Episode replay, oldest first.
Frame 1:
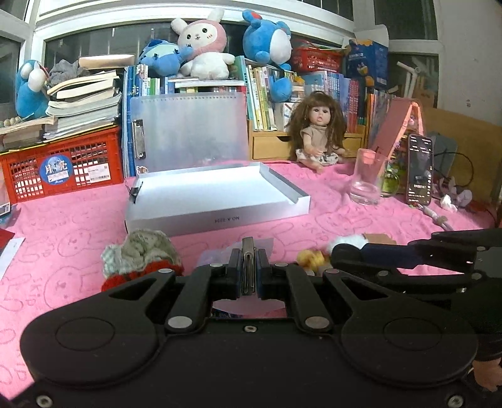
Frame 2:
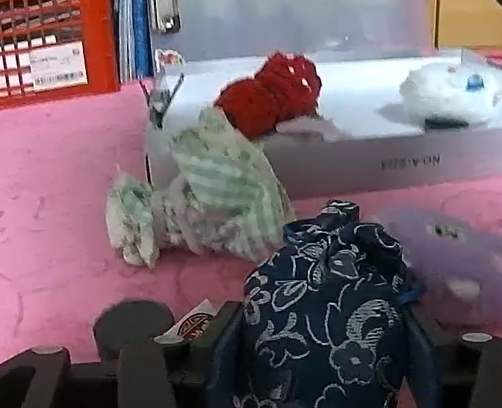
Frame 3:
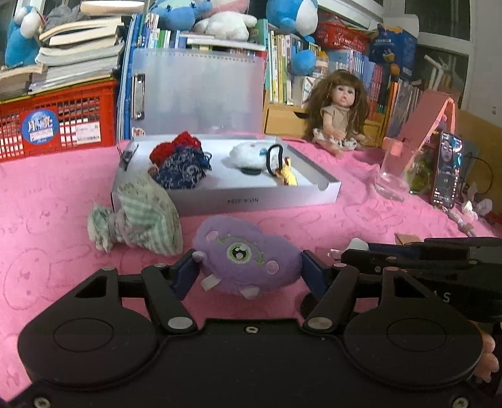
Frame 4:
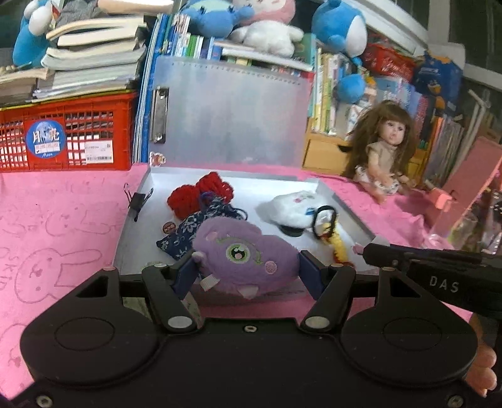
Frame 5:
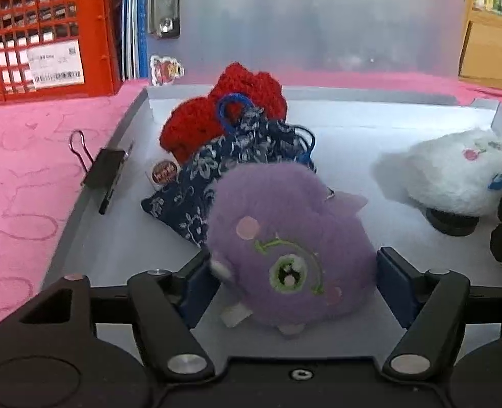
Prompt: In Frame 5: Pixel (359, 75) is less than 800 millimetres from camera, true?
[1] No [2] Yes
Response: [2] Yes

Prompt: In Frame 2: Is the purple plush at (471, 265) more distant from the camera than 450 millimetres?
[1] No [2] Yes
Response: [1] No

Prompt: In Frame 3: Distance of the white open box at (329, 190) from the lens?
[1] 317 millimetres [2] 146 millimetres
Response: [1] 317 millimetres

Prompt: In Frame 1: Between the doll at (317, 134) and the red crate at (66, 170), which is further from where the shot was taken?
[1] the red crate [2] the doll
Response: [2] the doll

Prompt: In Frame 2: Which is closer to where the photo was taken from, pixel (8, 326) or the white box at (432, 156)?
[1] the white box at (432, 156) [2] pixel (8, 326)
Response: [2] pixel (8, 326)

